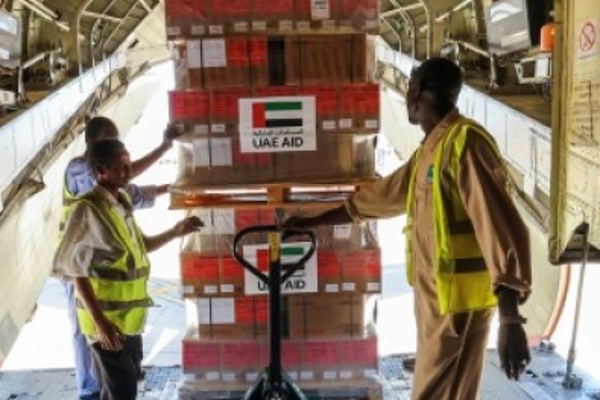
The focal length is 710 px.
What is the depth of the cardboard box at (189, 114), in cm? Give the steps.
Opposite edges: (190, 90), (190, 134)
Actual size ≈ 31.8 cm
Size in the image = 134 - 90 = 44 px
Distance from the camera = focal length * actual size / size in the image = 710 * 31.8 / 44 = 513.1 cm
